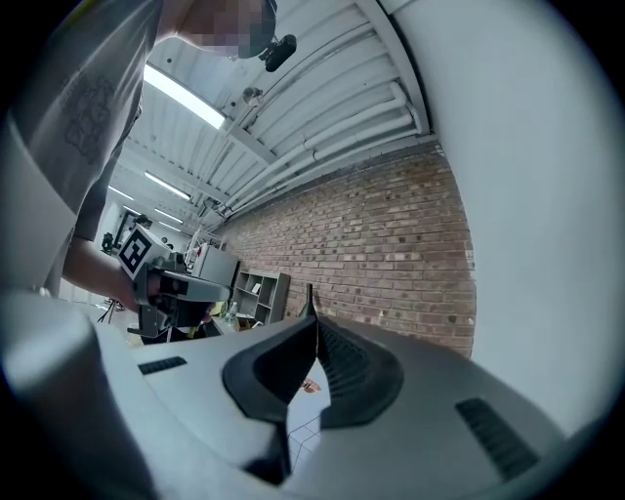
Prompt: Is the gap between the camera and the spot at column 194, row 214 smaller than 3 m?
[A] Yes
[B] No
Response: B

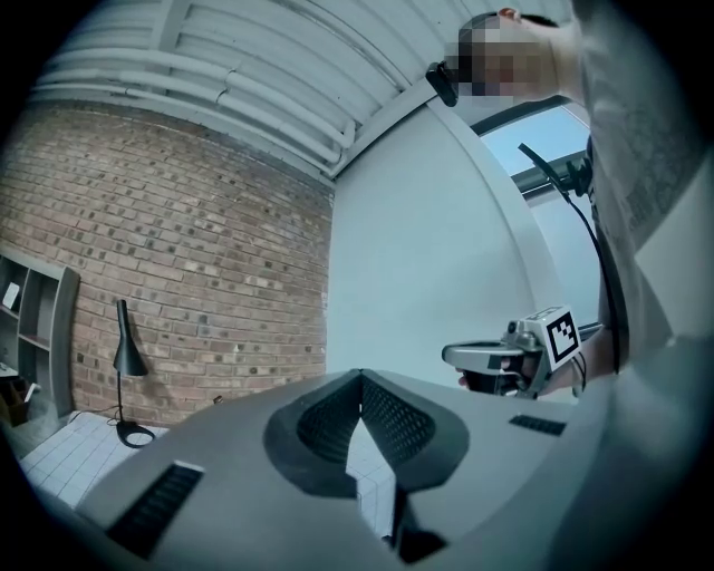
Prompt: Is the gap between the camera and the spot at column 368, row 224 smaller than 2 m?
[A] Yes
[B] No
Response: A

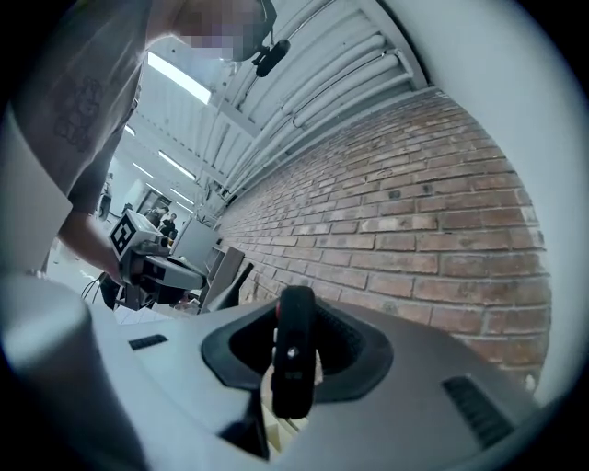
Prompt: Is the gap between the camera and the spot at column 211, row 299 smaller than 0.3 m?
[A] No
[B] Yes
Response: A

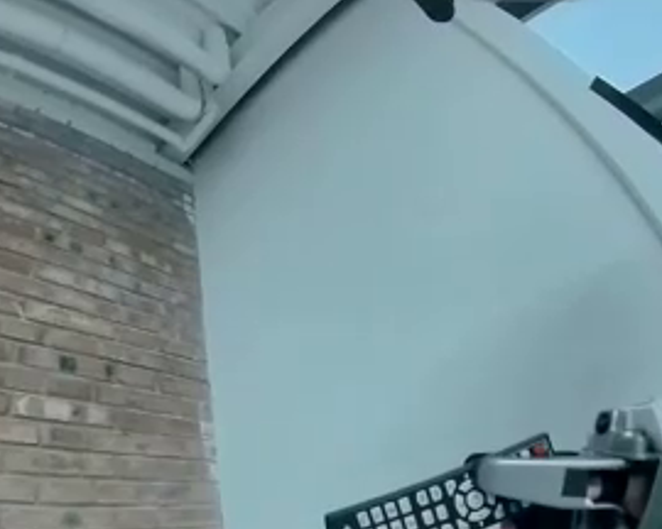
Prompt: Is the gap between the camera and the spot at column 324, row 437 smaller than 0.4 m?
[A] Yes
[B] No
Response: B

